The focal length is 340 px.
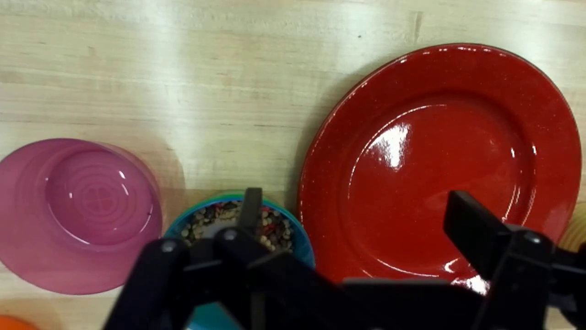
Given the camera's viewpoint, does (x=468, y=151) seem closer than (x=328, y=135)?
No

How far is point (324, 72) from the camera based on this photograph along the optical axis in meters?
0.279

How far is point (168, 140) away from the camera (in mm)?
278

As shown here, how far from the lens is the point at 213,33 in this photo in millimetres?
261

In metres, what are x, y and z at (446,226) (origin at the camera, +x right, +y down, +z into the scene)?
(0.073, 0.029, 0.161)

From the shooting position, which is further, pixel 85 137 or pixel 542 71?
pixel 542 71

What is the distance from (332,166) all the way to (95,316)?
258 mm

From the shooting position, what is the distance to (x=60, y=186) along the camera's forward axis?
0.899 feet

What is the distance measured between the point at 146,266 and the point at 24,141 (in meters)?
0.244

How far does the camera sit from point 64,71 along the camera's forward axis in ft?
0.838

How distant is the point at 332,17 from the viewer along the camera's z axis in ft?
0.882

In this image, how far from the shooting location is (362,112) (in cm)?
27.3

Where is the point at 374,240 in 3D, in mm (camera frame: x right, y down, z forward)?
(77, 72, 318)

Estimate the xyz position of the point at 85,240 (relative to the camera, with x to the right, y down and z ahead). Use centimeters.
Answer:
(-17.7, 6.4, 28.7)

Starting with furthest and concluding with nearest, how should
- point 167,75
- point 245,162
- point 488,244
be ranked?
1. point 245,162
2. point 167,75
3. point 488,244

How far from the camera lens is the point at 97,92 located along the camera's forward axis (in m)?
0.262

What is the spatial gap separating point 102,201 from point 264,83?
16.8cm

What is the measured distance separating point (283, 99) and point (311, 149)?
0.050 metres

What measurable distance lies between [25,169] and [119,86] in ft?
0.325

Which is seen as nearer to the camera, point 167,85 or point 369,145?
point 167,85

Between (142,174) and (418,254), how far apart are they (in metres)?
0.262

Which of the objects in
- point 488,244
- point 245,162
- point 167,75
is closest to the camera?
point 488,244

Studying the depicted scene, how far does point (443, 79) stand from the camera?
276mm
